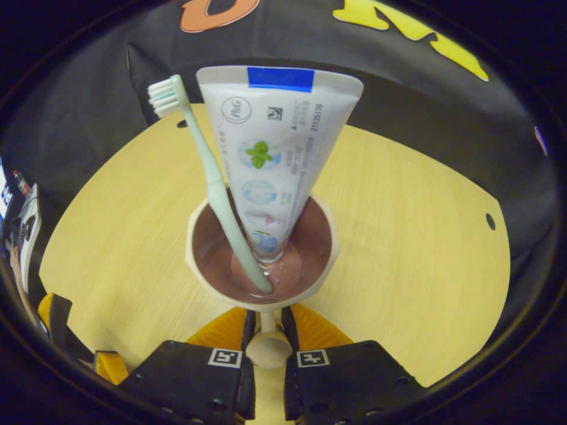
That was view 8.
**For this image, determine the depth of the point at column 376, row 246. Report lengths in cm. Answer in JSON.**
{"value_cm": 24.5}

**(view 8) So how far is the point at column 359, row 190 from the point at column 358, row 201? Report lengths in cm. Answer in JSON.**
{"value_cm": 2.4}

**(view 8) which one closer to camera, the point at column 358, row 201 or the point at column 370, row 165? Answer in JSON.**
{"value": "point at column 358, row 201"}

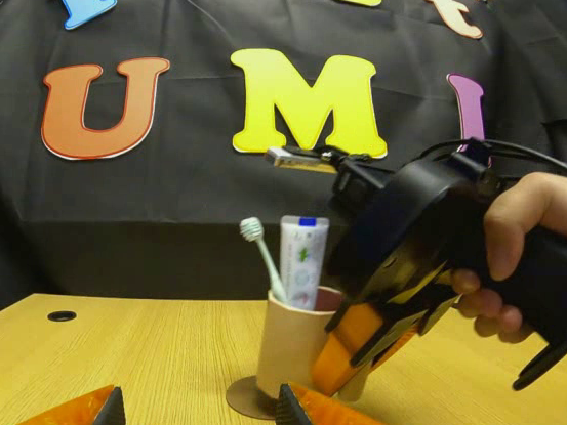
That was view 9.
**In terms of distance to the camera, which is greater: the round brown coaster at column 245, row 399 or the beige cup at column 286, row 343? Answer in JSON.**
{"value": "round brown coaster"}

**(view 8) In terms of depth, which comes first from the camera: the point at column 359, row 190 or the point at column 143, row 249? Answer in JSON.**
{"value": "point at column 143, row 249"}

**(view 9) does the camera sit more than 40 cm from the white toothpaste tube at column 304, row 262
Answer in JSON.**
{"value": false}

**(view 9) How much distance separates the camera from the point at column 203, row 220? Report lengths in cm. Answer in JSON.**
{"value_cm": 61.7}

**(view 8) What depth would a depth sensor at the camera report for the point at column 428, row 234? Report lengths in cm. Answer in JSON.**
{"value_cm": 25.7}

